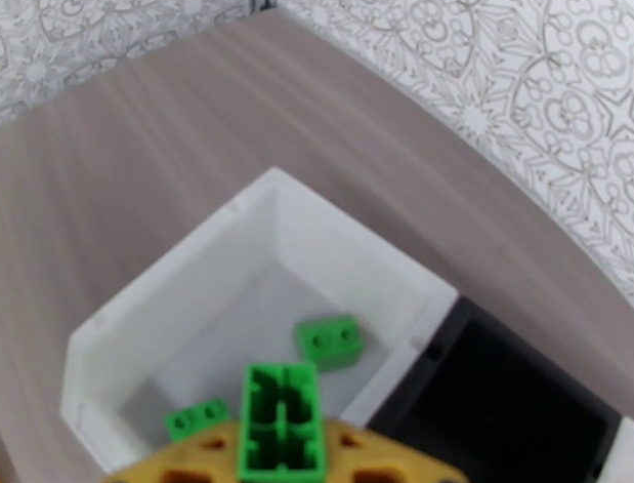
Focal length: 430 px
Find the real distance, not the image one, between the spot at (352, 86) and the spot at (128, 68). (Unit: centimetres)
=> approx 24.8 cm
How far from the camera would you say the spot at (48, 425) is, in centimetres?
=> 21.0 cm.
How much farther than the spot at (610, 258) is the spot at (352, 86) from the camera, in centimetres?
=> About 8.6 cm.
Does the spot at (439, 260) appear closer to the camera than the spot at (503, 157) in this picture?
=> Yes.
